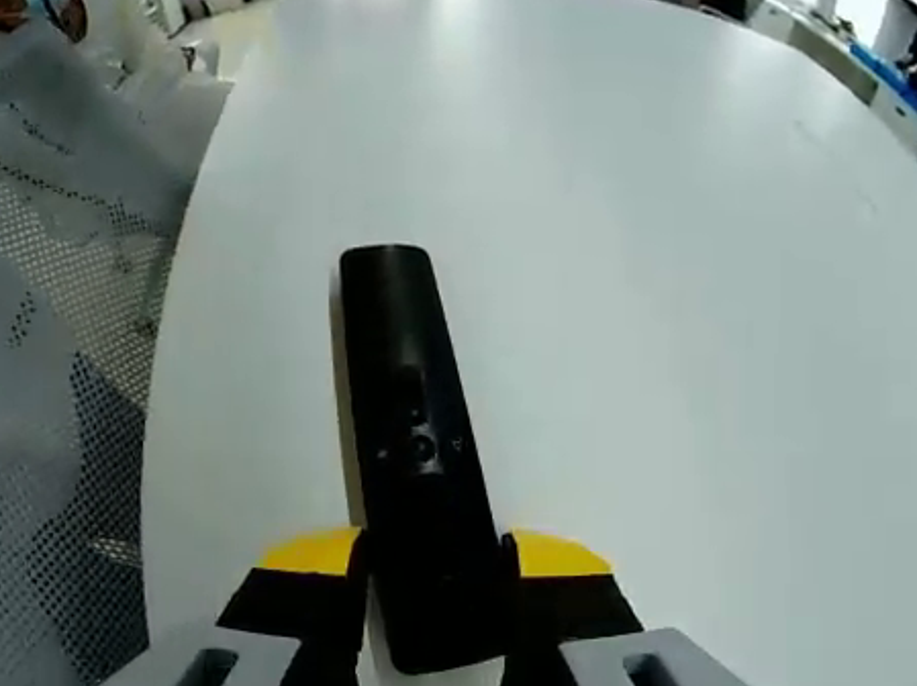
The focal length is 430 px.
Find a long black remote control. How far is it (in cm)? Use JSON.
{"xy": [433, 544], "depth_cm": 10.5}
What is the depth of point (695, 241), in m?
0.193
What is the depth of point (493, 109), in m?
0.257
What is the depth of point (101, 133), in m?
0.174
